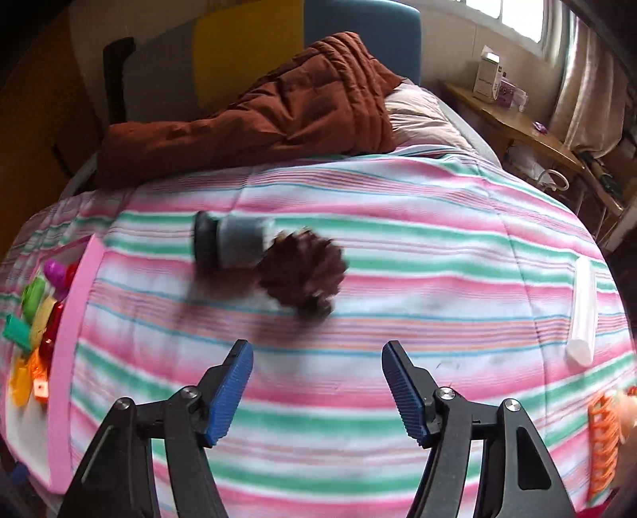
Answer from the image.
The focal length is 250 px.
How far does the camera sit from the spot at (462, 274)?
About 0.201 metres
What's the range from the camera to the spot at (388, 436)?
About 0.134 metres
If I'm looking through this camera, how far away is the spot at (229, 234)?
About 0.175 metres
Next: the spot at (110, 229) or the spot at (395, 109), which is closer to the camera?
The spot at (110, 229)
